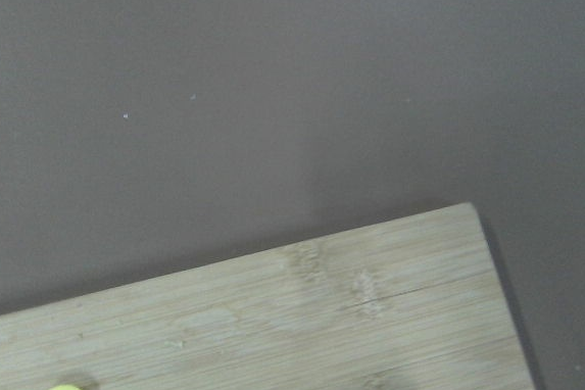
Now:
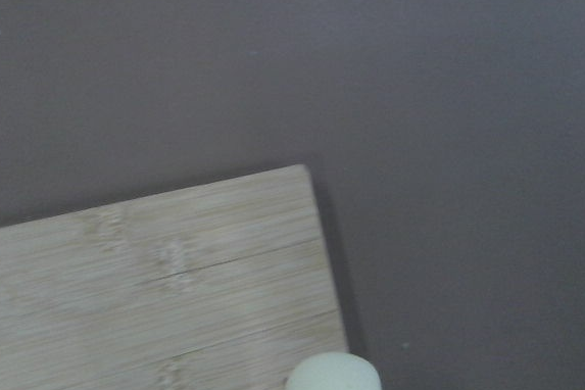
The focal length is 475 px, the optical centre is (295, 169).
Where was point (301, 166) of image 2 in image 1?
[468, 204]
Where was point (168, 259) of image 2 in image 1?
[361, 289]
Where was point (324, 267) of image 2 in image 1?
[500, 296]
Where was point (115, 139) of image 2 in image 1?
[302, 182]
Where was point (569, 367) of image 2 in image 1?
out of view
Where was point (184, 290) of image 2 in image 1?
[376, 316]
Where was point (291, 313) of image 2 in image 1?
[472, 338]
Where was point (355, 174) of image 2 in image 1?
[518, 205]
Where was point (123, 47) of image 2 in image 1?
[302, 101]
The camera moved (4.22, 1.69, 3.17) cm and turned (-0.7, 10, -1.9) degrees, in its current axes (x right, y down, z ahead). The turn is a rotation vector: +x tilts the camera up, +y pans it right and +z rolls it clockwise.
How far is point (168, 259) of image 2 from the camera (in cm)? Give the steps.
Same point in image 1: (361, 289)
Lens distortion: small
Without the rotation = (361, 289) rotated by (0.7, -10, 1.9) degrees = (274, 283)
Shift in x = 274 - 168 = 106 px
Pixels from centre = 274 - 295 = -21 px
Depth = (focal length · move right - pixels from centre · move ahead) / shift = (475 · 4.22 - (-21) · 3.17) / 106 = (2004.5 - (-66.57)) / 106 = 2071.07 / 106 = 19.5 cm
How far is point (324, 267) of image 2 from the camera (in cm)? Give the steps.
Same point in image 1: (500, 296)
Lens distortion: small
Without the rotation = (500, 296) rotated by (0.7, -10, 1.9) degrees = (403, 288)
Shift in x = 403 - 324 = 79 px
Pixels from centre = 403 - 295 = 108 px
Depth = (focal length · move right - pixels from centre · move ahead) / shift = (475 · 4.22 - 108 · 3.17) / 79 = (2004.5 - 342.36) / 79 = 1662.14 / 79 = 21.0 cm
